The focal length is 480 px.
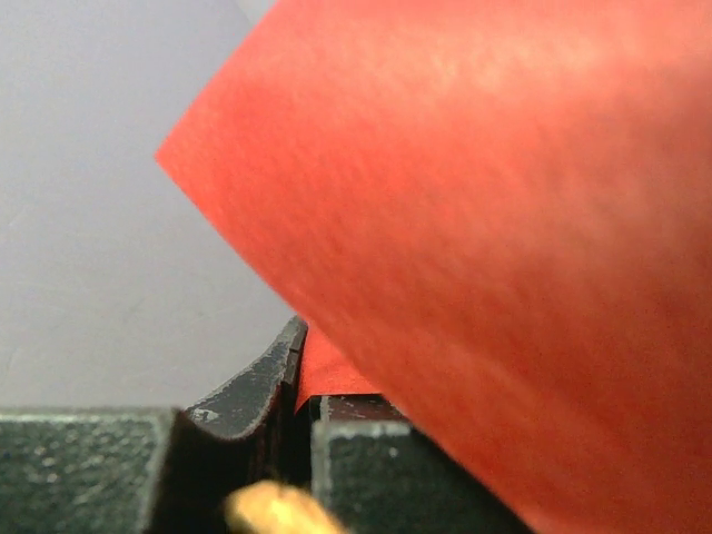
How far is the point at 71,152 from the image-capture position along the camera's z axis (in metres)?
0.38

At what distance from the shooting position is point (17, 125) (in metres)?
0.35

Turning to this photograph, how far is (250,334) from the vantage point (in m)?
0.50

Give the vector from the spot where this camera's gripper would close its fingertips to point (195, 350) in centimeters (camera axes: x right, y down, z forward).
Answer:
(-14.2, 6.3, 30.8)

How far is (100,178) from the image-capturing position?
395mm

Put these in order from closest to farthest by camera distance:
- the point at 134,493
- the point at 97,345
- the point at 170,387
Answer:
the point at 134,493 → the point at 97,345 → the point at 170,387

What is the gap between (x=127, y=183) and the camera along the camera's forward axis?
16.19 inches

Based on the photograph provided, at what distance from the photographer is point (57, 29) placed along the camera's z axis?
37.0 centimetres

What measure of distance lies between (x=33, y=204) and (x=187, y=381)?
20.3 centimetres

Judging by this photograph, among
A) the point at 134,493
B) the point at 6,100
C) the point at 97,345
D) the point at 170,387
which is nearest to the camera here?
the point at 134,493

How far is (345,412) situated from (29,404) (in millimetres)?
380

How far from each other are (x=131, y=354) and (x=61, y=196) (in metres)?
0.14

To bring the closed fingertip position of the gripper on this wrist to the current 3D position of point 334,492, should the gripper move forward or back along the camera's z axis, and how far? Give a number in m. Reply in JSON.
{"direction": "back", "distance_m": 0.117}

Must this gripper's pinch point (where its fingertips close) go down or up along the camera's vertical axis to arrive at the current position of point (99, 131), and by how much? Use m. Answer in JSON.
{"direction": "up", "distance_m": 0.133}

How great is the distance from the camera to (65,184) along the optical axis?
37.3 centimetres

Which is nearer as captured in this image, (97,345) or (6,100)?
(6,100)

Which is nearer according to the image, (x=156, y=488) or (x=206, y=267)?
(x=156, y=488)

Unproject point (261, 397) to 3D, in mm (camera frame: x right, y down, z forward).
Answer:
(-17, 24, 85)

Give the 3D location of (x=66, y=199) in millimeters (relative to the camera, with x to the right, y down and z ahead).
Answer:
(-234, -54, 374)

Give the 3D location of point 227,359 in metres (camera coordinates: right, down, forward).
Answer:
(-0.131, 0.095, 0.483)

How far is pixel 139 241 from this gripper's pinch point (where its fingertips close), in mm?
327

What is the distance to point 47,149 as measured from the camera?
1.197 ft

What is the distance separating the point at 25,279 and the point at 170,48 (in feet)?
0.81

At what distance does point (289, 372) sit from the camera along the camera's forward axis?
0.10 metres

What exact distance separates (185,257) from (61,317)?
11.9 centimetres

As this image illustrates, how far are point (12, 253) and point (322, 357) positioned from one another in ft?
1.14

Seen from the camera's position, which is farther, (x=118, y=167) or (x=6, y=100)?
(x=118, y=167)
